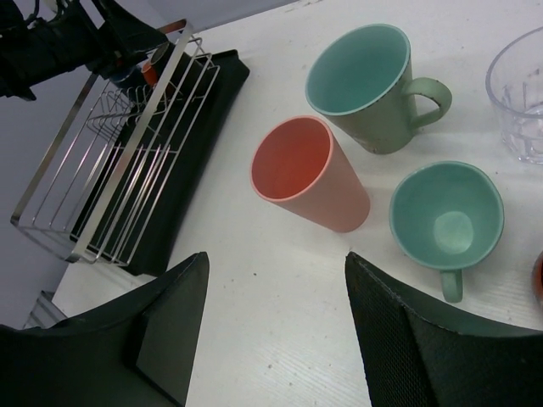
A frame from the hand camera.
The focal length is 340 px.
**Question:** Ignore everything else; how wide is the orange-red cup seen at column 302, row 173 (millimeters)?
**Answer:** 76

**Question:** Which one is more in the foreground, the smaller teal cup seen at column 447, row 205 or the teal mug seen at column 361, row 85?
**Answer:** smaller teal cup

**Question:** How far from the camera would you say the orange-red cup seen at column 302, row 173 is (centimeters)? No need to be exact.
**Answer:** 37

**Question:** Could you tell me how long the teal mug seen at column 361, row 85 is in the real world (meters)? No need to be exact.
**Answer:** 0.13

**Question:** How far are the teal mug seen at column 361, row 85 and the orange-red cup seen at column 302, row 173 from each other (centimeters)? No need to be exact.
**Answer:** 13

